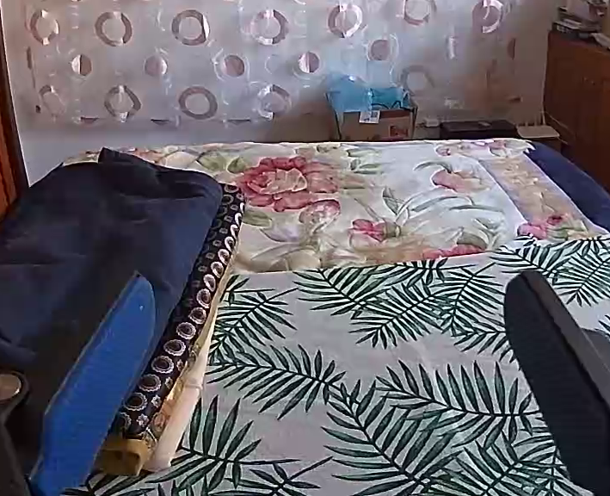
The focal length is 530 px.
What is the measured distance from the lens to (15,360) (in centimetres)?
28.1

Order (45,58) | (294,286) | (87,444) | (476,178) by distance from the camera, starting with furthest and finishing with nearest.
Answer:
(45,58) > (476,178) > (294,286) > (87,444)

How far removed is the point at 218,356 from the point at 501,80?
201.2 centimetres

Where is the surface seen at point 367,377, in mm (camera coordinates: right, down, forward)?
(46, 98, 390)

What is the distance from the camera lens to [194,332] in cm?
36.9

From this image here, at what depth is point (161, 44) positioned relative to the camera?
1888mm

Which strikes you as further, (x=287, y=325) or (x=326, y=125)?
(x=326, y=125)

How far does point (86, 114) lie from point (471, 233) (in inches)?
64.43

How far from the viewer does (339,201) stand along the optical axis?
3.935 ft

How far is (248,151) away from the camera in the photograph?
144.8 cm

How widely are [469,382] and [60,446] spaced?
0.343 m

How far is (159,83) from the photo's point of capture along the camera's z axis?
1.962 m

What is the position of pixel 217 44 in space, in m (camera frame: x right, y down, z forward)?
(-0.343, -0.766, 1.907)

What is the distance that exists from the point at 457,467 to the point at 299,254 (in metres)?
0.690

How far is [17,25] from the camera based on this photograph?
1788 millimetres

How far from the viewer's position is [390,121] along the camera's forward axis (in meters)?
1.874

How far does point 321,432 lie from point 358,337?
0.101 meters

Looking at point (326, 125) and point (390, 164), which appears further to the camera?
point (326, 125)

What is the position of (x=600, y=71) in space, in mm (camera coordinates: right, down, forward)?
(1114, -622, 1691)

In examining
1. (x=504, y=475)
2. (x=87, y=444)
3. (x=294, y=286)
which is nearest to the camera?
(x=87, y=444)

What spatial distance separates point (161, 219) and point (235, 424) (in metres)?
0.175

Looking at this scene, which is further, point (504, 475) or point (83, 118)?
point (83, 118)

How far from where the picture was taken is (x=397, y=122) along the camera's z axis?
6.156ft
